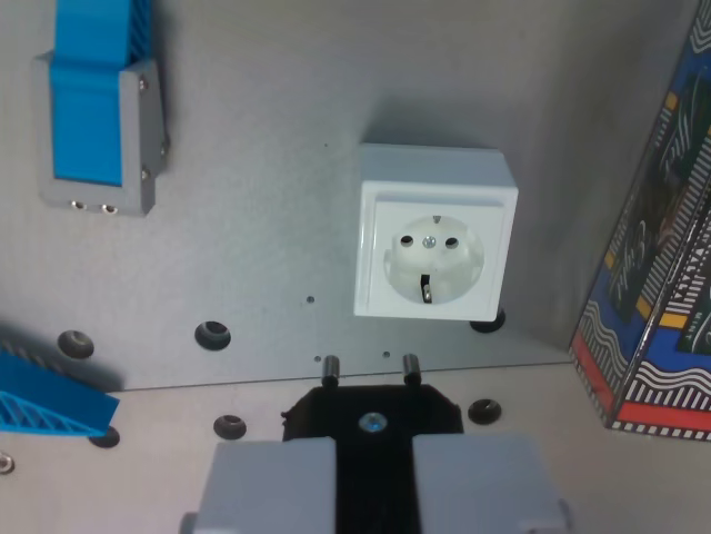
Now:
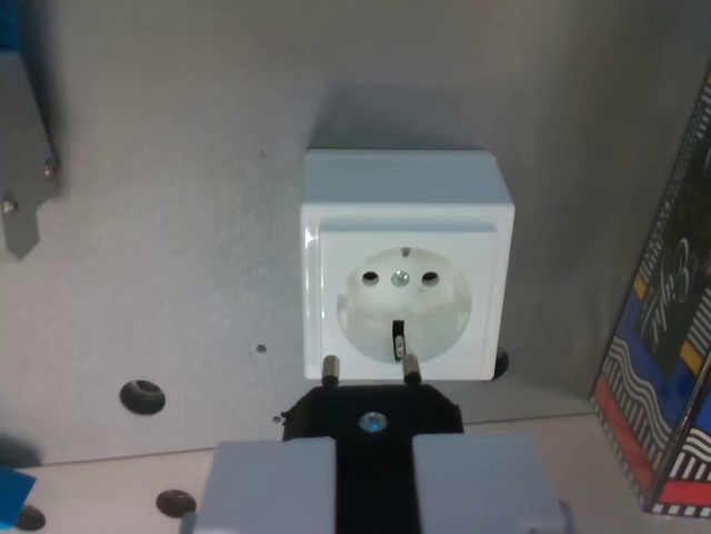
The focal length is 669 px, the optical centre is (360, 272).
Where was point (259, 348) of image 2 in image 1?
[308, 299]
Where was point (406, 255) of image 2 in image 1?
[436, 222]
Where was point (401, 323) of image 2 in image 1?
[427, 276]
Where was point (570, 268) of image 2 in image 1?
[556, 243]
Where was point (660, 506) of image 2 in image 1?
[618, 423]
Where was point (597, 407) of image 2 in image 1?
[573, 356]
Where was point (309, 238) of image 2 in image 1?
[366, 207]
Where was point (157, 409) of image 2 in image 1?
[223, 346]
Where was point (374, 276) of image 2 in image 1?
[410, 239]
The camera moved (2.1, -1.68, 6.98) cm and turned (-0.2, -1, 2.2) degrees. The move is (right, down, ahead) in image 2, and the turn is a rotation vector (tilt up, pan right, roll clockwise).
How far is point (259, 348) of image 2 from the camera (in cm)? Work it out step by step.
Same point in image 1: (308, 299)
Lens distortion: small
Without the rotation = (308, 299) rotated by (0.2, 1, -2.2) degrees = (321, 298)
Shift in x = 321 - 259 = 62 px
Pixels from centre = 321 - 360 = -39 px
Depth = (focal length * move right - pixels from centre * move ahead) / shift = (669 * 2.1 - (-39) * 6.98) / 62 = (1404.9 - (-272.22)) / 62 = 1677.12 / 62 = 27.1 cm
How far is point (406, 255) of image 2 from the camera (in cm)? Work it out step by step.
Same point in image 1: (436, 222)
Lens distortion: small
Without the rotation = (436, 222) rotated by (0.2, 1, -2.2) degrees = (446, 216)
Shift in x = 446 - 406 = 40 px
Pixels from centre = 446 - 360 = 86 px
Depth = (focal length * move right - pixels from centre * move ahead) / shift = (669 * 2.1 - 86 * 6.98) / 40 = (1404.9 - 600.28) / 40 = 804.62 / 40 = 20.1 cm
